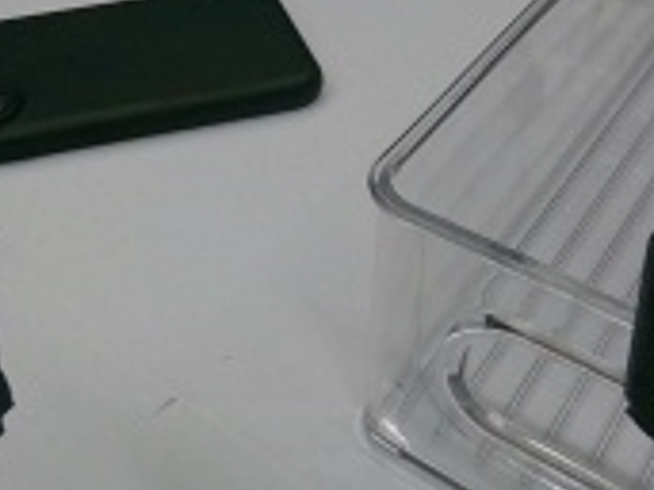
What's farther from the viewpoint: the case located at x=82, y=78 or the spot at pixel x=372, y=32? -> the spot at pixel x=372, y=32
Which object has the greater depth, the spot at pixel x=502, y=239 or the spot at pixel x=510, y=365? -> the spot at pixel x=502, y=239
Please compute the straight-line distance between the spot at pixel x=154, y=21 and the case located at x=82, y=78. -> 4.3 cm
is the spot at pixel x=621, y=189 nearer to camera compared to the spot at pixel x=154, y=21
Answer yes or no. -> yes
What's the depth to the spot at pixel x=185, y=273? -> 22.6 cm
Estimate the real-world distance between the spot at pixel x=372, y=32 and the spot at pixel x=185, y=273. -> 13.9 cm
